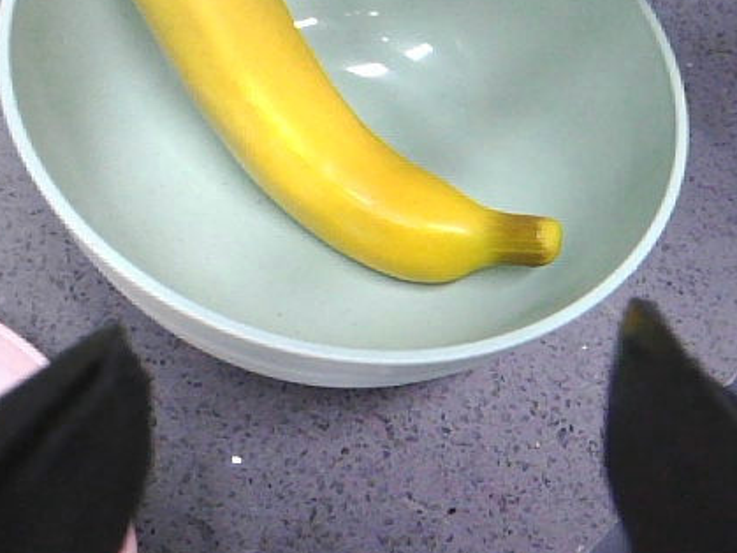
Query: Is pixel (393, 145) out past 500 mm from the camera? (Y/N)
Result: N.
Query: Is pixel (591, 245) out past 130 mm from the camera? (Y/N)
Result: Y.
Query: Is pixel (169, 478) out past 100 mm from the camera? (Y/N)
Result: Y.
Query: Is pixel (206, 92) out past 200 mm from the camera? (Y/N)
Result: Y.
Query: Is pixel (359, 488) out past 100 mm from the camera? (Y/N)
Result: Y.
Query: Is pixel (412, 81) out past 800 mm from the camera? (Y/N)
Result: N.
